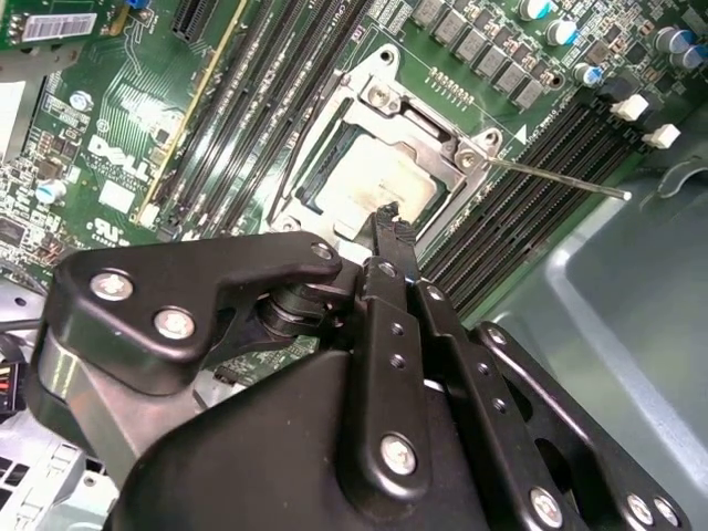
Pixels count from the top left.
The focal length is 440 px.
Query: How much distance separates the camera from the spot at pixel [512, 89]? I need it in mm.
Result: It's roughly 174 mm from the lens.
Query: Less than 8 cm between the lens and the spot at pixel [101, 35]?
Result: No
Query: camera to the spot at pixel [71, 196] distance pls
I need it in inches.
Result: It's 7.7 in away.
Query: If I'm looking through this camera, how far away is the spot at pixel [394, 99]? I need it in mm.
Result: 173 mm.
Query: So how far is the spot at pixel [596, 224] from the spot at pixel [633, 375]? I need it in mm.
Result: Best guess: 79 mm.
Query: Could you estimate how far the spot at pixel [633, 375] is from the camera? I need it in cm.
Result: About 15.3 cm.
